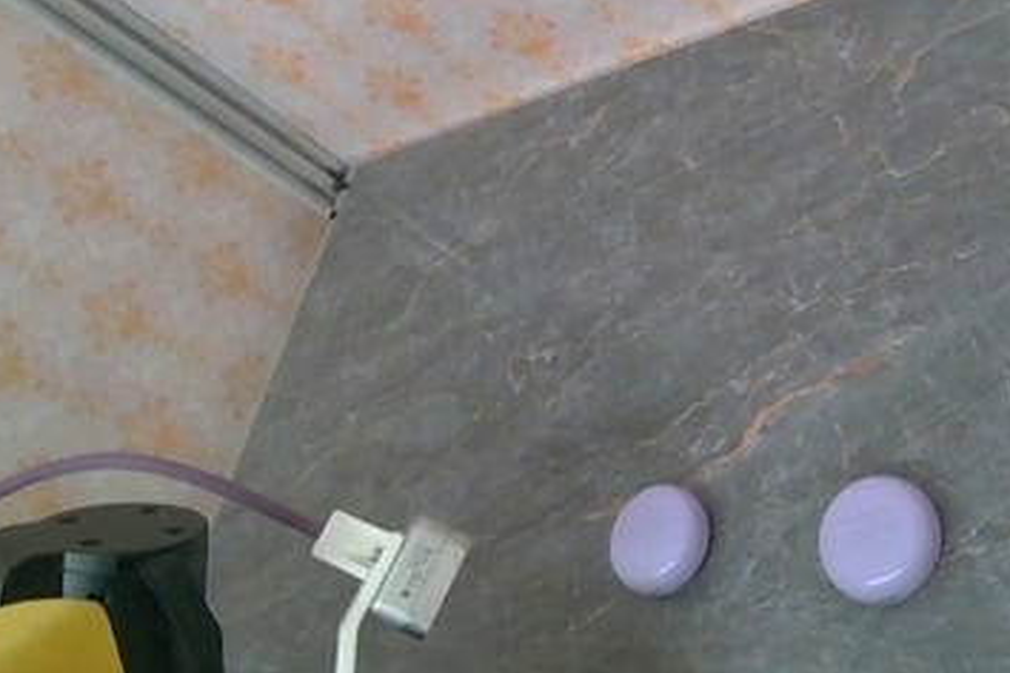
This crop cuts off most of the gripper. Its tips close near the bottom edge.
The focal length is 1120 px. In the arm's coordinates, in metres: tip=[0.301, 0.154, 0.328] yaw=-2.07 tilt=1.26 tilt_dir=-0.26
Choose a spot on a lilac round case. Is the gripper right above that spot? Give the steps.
Lilac round case: pixel (880, 526)
Where the gripper would land: below the picture
Gap right in the picture ≈ -0.118 m
Gap up in the picture ≈ 0.164 m
Picture right, in the arm's axes = (cos(yaw), sin(yaw)) = (cos(-2.07), sin(-2.07)) = (-0.479, -0.878)
Picture up, in the arm's axes = (-sin(yaw), cos(yaw)) = (0.878, -0.479)
Move = gap right * picture right + gap up * picture up = -0.118 * (-0.479, -0.878) + 0.164 * (0.878, -0.479) = (0.201, 0.025) m
New position = tip + move = (0.301, 0.154) + (0.201, 0.025) = (0.502, 0.179) m
Distance to move = sqrt(0.201^2 + 0.025^2) = 0.203 m
Lined up (within 0.02 m)? 0.203 >= 0.02, so no
